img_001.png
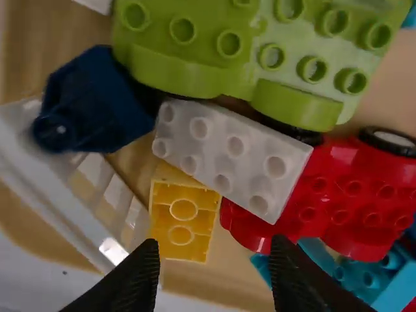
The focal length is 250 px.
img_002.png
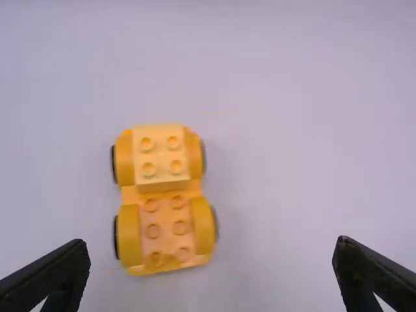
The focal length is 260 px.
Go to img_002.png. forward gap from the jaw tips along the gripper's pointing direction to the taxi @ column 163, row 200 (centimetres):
5.5
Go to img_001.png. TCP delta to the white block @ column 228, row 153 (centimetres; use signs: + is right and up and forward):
0.5, 3.1, 2.1
